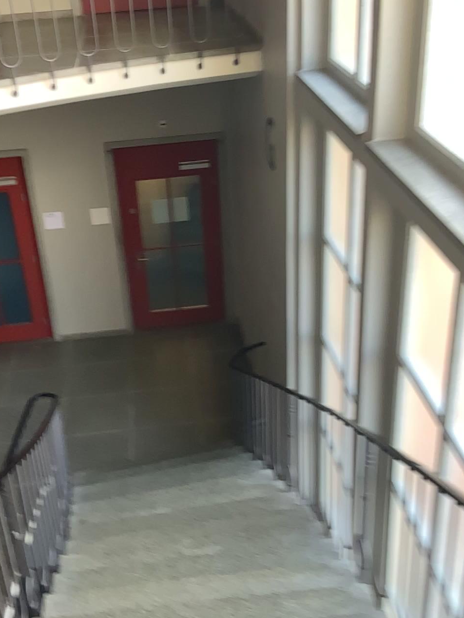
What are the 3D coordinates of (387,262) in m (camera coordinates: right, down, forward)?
(0.79, -0.24, 4.04)

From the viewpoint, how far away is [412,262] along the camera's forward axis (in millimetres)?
3827

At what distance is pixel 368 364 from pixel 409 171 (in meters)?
1.38

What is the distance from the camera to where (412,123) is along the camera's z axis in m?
3.66

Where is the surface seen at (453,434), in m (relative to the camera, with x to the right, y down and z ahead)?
(0.97, 0.55, 3.49)

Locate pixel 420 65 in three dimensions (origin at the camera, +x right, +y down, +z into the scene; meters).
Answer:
(0.85, -1.11, 3.60)

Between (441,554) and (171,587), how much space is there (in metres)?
1.81

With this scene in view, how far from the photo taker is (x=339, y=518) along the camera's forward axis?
4.56m

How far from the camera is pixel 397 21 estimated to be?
347cm

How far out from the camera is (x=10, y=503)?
336 cm

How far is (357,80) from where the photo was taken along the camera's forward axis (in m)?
4.50

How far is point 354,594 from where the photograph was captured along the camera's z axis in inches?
148

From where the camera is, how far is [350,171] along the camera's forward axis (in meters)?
4.27

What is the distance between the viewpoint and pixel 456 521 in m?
2.62
